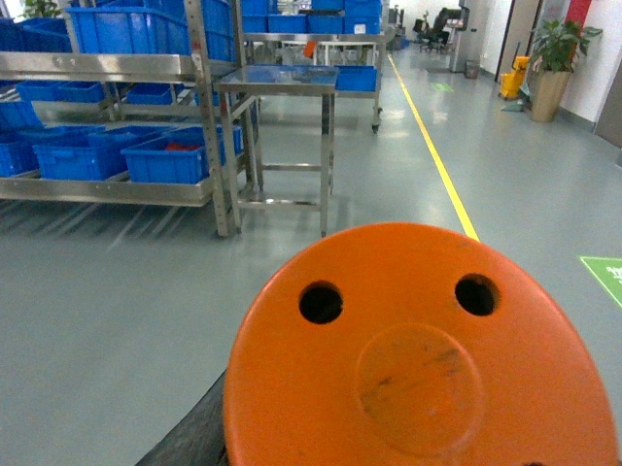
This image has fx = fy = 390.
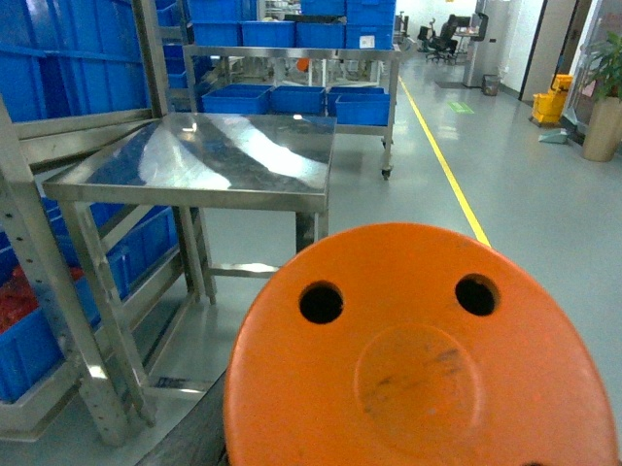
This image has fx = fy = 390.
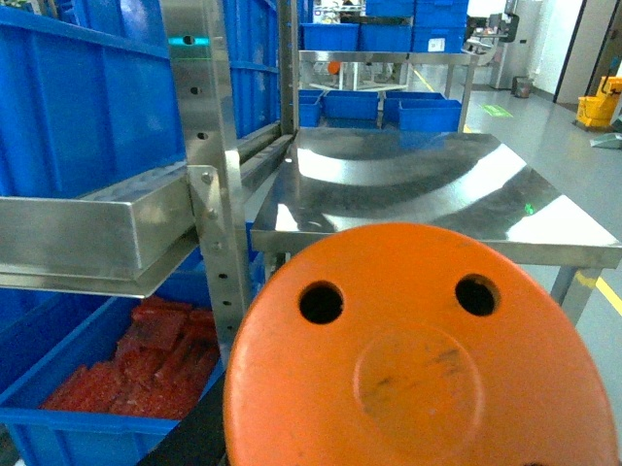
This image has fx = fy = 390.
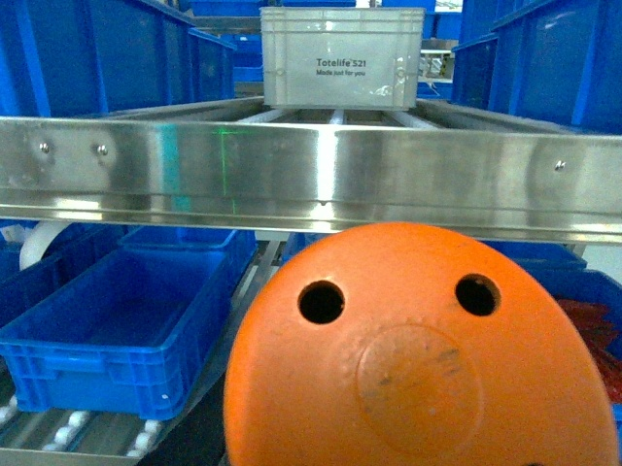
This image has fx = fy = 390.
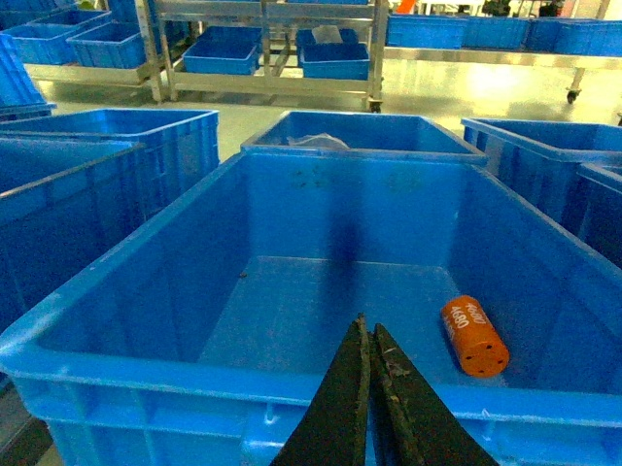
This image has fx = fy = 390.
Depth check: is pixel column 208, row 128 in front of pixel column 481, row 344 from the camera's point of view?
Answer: no
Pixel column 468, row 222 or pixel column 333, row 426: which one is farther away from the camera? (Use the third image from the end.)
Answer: That would be pixel column 468, row 222.
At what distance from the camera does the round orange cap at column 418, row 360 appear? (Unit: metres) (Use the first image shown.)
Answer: The round orange cap at column 418, row 360 sits about 0.07 meters away.
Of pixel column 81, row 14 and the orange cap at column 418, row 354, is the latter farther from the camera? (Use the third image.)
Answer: no
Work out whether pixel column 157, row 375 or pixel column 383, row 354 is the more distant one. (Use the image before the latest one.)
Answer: The more distant is pixel column 157, row 375.
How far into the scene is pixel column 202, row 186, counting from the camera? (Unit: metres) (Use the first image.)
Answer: Roughly 1.83 meters.
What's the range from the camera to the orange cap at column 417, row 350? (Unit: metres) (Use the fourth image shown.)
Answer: It's about 0.07 meters away.
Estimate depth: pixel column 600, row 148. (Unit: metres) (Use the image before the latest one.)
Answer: Maybe 0.32 meters.
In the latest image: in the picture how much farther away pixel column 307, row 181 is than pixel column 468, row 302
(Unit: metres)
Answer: My estimate is 0.13 meters.
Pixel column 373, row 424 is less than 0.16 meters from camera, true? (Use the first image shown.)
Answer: yes
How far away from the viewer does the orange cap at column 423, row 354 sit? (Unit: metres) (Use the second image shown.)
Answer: Its depth is about 0.07 meters.
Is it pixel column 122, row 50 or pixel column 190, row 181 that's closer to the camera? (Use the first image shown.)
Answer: Pixel column 122, row 50, it seems.
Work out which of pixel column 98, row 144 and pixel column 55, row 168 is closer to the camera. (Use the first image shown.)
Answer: Pixel column 55, row 168 is closer to the camera.
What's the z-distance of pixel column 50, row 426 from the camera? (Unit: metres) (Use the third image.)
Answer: Roughly 0.61 meters from the viewpoint.
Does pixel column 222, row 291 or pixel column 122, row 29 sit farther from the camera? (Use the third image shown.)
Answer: The more distant is pixel column 122, row 29.
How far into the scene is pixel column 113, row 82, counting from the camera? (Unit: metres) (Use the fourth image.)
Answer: 0.52 meters.
